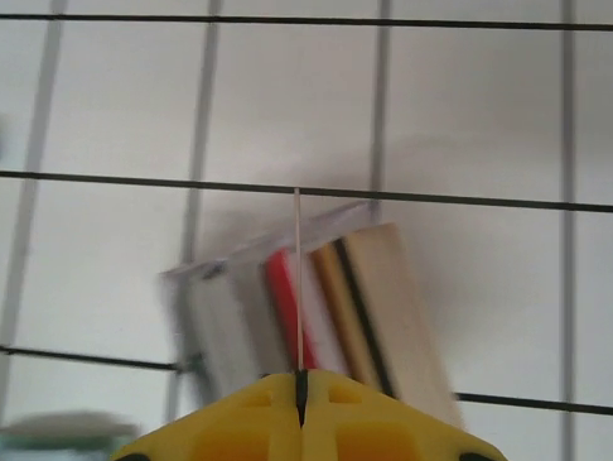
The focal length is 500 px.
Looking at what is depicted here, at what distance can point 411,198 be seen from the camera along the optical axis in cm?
26.7

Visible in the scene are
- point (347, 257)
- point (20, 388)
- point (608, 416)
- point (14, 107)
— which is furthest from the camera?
point (14, 107)

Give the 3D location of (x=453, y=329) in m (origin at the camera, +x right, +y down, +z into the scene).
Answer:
(0.075, 0.050, 0.258)

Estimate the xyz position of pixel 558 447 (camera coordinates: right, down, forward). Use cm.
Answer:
(12.2, 10.6, 24.7)

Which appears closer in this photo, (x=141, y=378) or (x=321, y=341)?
(x=321, y=341)

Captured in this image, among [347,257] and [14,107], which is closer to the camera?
[347,257]

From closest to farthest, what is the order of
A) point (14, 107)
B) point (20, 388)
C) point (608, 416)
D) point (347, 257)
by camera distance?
point (347, 257) → point (608, 416) → point (20, 388) → point (14, 107)

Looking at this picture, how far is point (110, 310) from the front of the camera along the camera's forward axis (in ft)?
0.892

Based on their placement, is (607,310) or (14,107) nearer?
(607,310)

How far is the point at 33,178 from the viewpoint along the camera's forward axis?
28.4 cm

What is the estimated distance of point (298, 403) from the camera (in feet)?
0.254

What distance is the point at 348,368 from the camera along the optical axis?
7.52 inches

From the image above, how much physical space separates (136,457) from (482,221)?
0.762 ft

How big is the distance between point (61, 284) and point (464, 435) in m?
0.262

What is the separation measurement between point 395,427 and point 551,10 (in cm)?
28.0

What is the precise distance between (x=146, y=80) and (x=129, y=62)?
1.6 centimetres

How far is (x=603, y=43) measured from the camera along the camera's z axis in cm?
27.0

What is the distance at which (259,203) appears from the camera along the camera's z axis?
273 mm

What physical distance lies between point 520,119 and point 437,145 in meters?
0.046

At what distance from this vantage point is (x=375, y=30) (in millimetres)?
280

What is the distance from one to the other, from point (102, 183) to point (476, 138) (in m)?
0.209

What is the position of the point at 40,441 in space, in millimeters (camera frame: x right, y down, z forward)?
(-143, 114, 265)

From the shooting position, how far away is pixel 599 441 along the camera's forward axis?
0.808 feet
